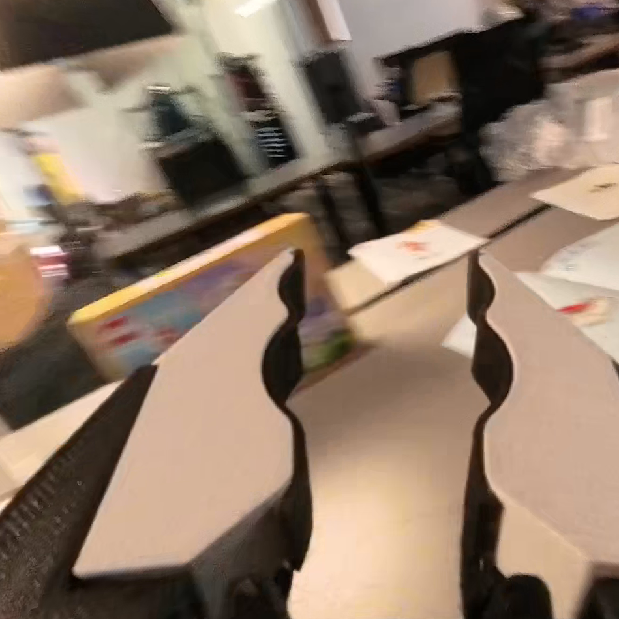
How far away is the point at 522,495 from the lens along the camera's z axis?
0.067 meters

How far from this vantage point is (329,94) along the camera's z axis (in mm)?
2203

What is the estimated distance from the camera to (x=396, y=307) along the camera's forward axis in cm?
55.6

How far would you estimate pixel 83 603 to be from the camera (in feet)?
0.210

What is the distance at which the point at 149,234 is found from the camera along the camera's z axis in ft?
8.329

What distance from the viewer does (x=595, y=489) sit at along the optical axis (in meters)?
0.066

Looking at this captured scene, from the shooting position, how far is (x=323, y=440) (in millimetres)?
404

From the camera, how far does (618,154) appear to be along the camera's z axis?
61.6cm
